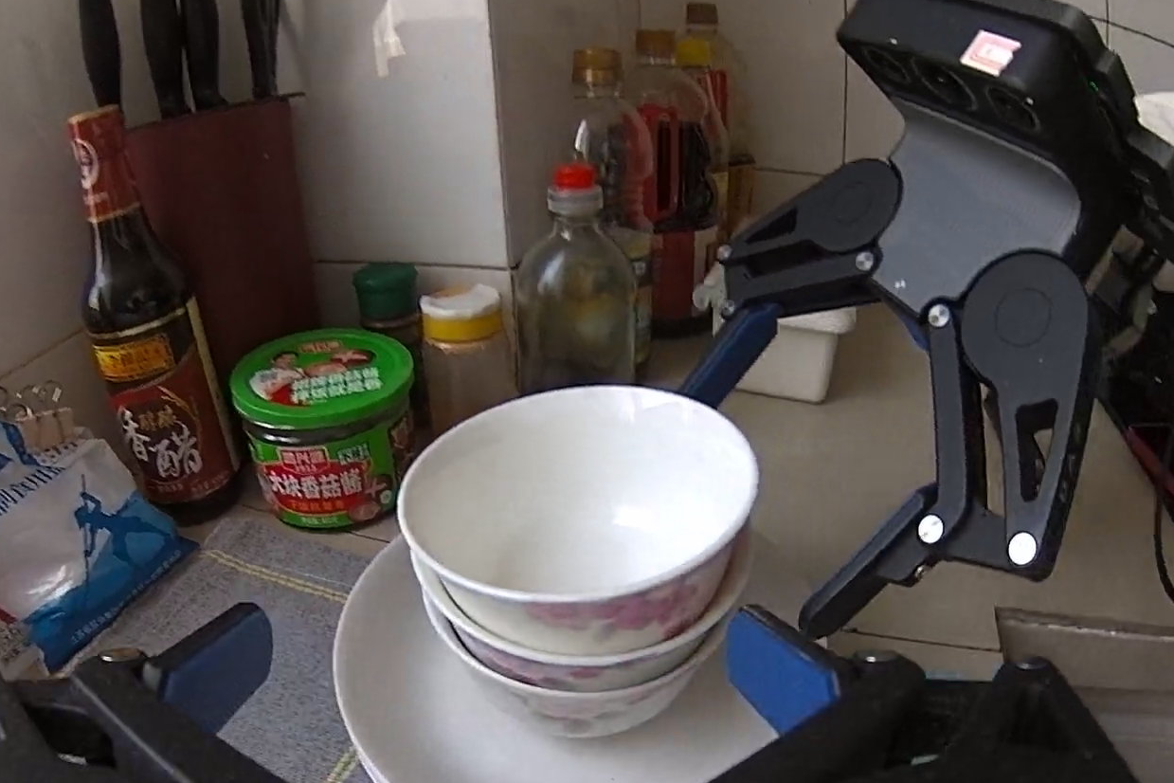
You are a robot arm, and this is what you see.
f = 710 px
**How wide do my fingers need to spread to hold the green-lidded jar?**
90 mm.

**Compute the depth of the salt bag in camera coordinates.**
297 mm.

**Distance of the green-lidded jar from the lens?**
348 mm.

